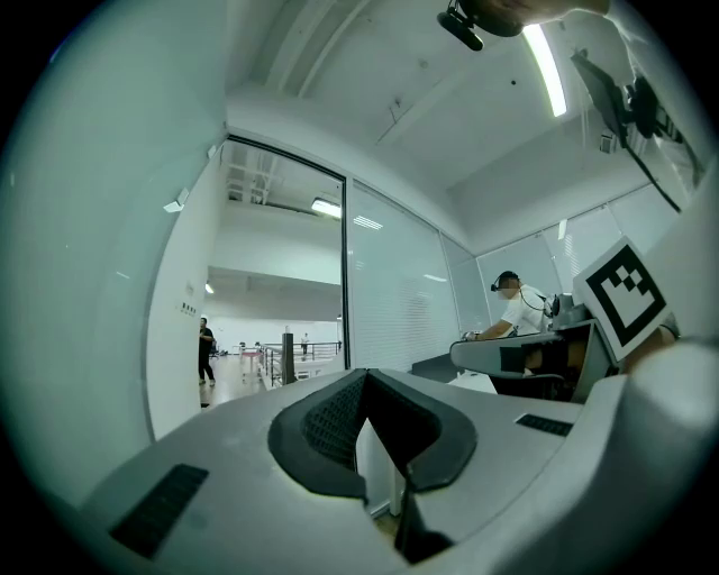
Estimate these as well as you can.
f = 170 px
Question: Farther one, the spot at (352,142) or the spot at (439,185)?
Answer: The spot at (439,185)

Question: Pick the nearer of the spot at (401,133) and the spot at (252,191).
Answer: The spot at (401,133)

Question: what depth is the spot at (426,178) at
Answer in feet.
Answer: 7.4 ft

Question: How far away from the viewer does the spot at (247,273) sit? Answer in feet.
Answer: 7.6 ft

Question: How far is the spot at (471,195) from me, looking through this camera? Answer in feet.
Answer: 8.6 ft

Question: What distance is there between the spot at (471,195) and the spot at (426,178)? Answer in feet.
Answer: 3.6 ft

